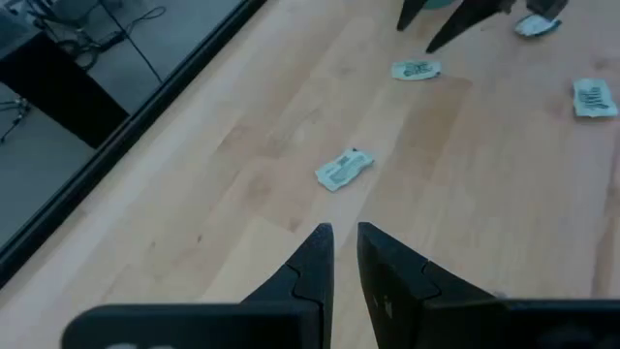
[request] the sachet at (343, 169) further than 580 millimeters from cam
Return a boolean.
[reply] false
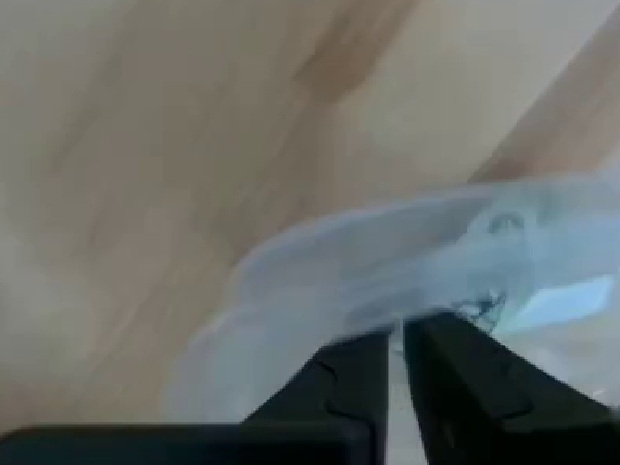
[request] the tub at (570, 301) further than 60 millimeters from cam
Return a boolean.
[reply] true
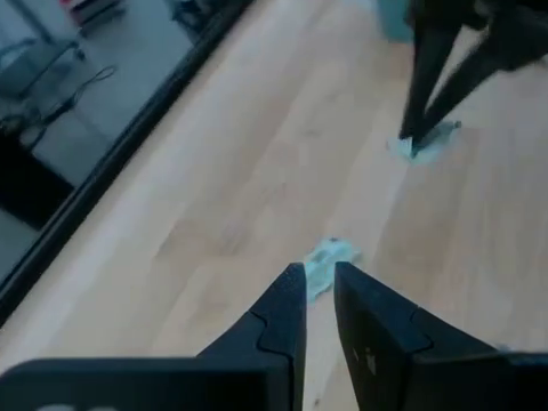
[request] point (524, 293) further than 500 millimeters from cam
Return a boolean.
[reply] false
